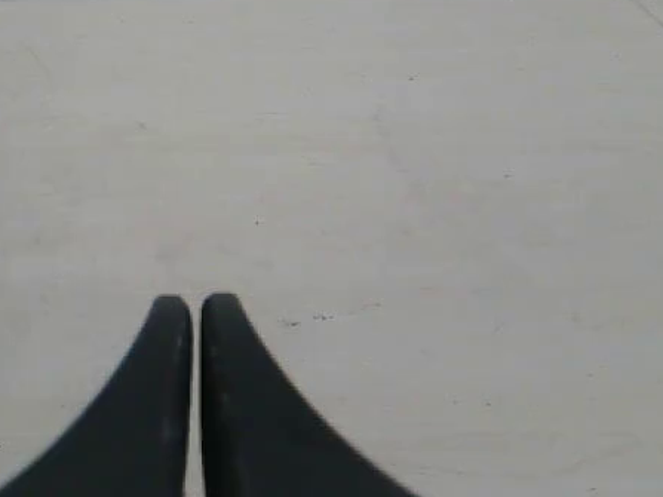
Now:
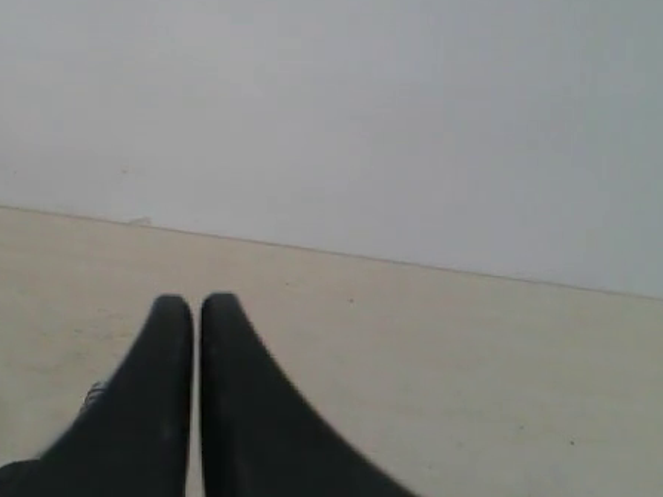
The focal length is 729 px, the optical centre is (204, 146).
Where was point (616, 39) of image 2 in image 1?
out of view
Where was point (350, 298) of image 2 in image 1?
[182, 18]
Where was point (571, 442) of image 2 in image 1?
[404, 75]
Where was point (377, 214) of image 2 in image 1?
out of view
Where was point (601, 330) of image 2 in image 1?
[422, 5]
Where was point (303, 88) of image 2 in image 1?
out of view
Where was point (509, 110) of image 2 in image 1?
out of view
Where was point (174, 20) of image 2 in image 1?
out of view
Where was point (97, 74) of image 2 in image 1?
out of view
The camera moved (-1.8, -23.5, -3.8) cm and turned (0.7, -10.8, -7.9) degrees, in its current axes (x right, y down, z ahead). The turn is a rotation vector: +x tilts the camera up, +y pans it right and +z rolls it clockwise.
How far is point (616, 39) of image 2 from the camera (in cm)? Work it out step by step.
In image 1: out of view, so can't triangulate
Depth: about 52.2 cm
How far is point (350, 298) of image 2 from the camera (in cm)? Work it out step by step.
In image 1: (182, 18)
Lens distortion: small
Corrected for the turn = (182, 18) rotated by (-0.7, 10.8, 7.9) degrees = (337, 33)
Parallax in y = 33 - 298 = -265 px
Pixels from centre = 33 - 146 = -113 px
Depth = (focal length * move down - pixels from centre * move ahead) / parallax = (729 * (-23.5) - (-113) * (-3.8)) / (-265) = (-17131.5 - 429.4) / (-265) = -17560.9 / (-265) = 66.3 cm
